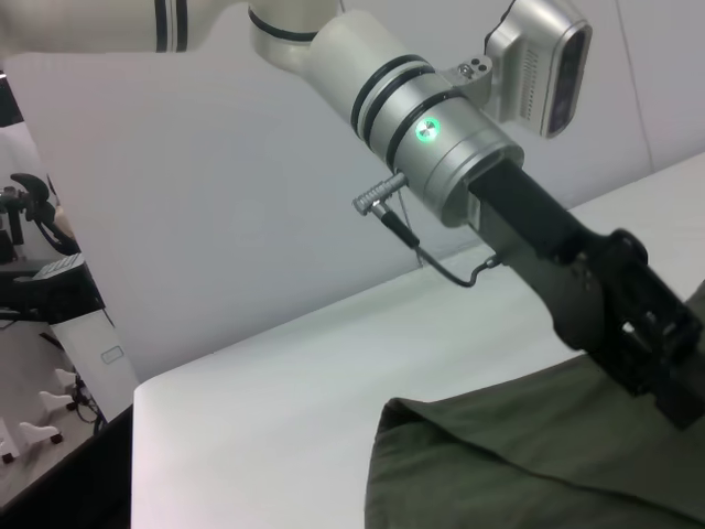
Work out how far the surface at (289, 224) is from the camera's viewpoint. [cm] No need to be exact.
Roughly 87 centimeters from the viewpoint.
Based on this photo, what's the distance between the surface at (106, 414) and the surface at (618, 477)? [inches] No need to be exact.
They're about 62 inches apart.
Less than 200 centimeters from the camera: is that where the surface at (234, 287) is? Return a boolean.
True
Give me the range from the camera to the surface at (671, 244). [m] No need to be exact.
Somewhere near 0.67 meters.
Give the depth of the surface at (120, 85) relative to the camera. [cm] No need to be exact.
Depth: 79 centimeters.
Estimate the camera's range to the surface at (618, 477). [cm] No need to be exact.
Depth: 34 centimeters.
